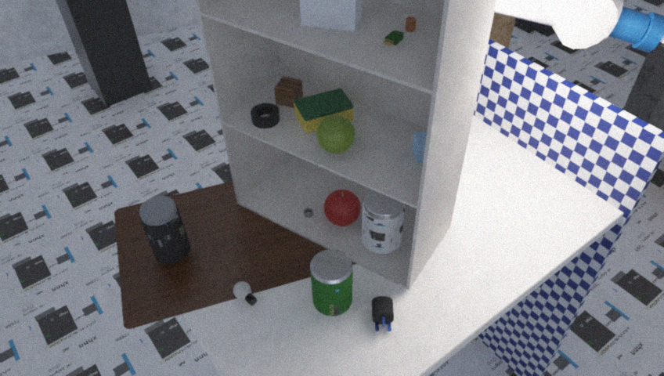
Input: Looking at the cube at (288, 91), how wide is it?
Output: 0.06 m
Input: Tell me the distance from the viewpoint to the sponge at (322, 108).
Output: 1.02 m
Input: Which of the plug at (394, 37) or the cube at (288, 91) is the shorter distance from the camera?
Output: the plug
